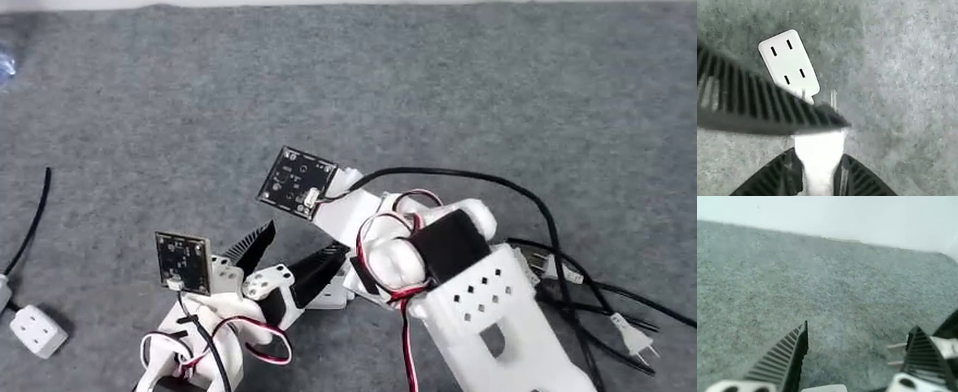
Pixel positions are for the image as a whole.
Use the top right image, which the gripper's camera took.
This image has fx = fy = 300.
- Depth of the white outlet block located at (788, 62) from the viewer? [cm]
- 24.1 centimeters
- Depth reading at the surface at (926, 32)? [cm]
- 26.2 centimeters
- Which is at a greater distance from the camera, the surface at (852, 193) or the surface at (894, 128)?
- The surface at (894, 128)
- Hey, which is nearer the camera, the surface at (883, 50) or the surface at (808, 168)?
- The surface at (808, 168)
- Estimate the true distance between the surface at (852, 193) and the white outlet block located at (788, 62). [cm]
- 15.5 centimeters
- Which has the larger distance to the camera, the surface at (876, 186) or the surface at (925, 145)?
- The surface at (925, 145)
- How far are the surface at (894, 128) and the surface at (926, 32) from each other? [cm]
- 8.8 centimeters
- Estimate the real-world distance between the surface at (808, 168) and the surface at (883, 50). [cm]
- 16.1 centimeters
